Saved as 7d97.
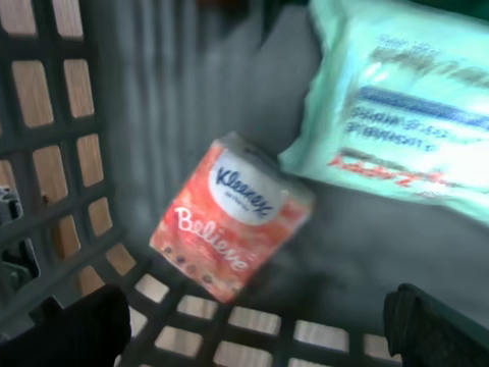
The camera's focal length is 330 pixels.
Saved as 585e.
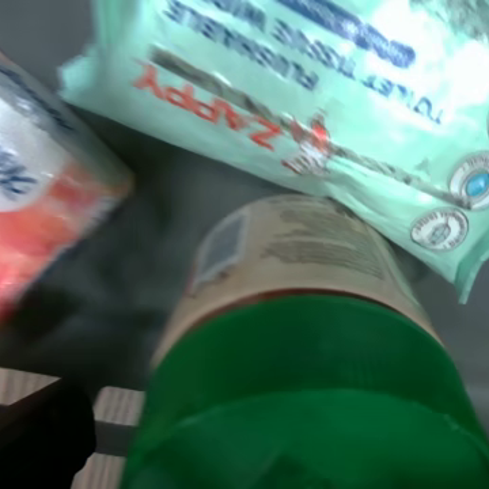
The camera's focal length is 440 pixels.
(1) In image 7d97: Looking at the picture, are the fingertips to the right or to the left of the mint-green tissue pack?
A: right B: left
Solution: B
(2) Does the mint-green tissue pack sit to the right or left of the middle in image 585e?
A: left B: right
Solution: B
